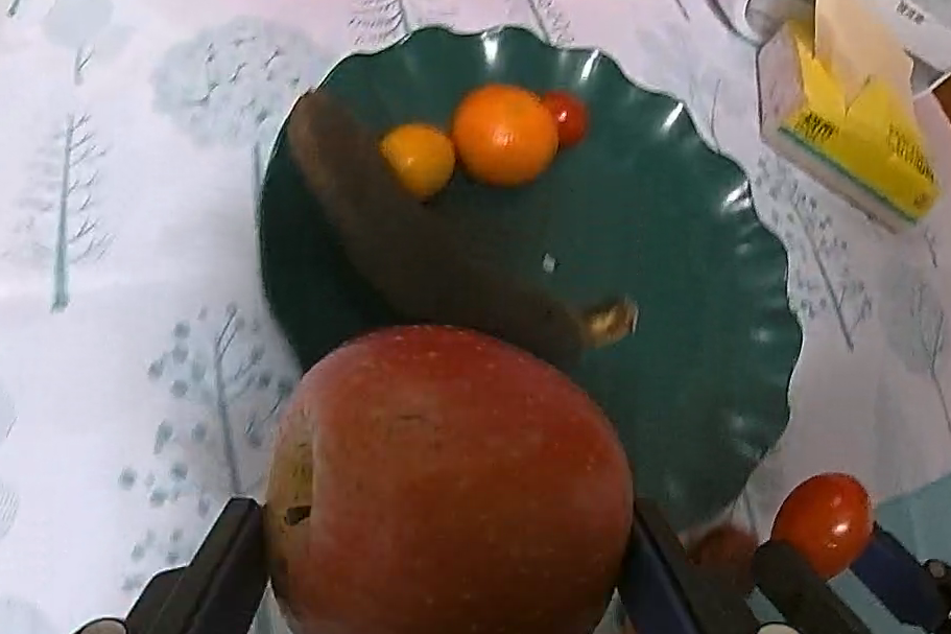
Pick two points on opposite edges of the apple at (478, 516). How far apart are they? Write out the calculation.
Real size: about 5.9 cm
Edge pixels: (268, 487), (626, 538)
Apparent size = sqrt((626 - 268)^2 + (538 - 487)^2) = 362 px
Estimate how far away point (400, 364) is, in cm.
9.7
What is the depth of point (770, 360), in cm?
26.3
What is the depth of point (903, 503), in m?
0.29
